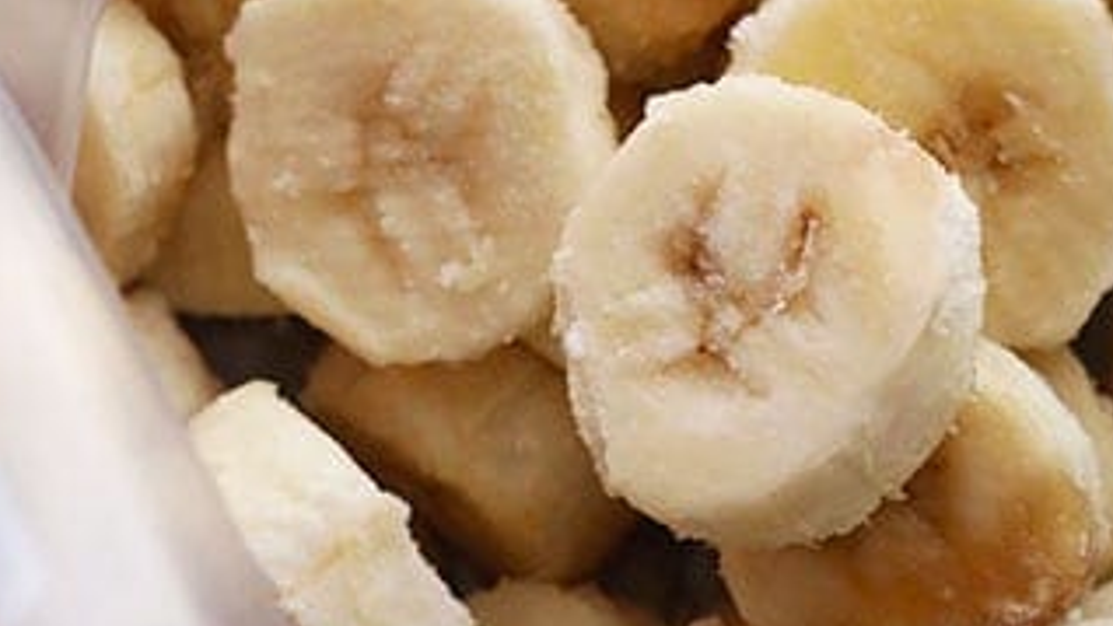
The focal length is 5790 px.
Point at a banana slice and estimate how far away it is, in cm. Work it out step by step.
Position in the image: (768, 313)
Edge pixels: (768, 78), (768, 540)
Size in the image = 540 - 78 = 462 px
Real size ≈ 3.4 cm
Depth = focal length * real size / size in the image = 5790 * 3.4 / 462 = 42.6 cm
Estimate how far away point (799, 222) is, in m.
0.42
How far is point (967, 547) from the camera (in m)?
0.44
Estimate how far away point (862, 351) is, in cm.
41.8
